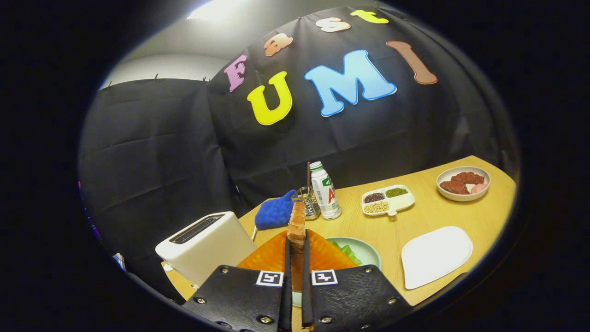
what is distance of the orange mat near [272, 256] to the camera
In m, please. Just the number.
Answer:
0.090
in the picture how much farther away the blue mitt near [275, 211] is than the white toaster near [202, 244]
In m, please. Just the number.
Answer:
0.311
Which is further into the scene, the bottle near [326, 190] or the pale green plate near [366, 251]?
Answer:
bottle
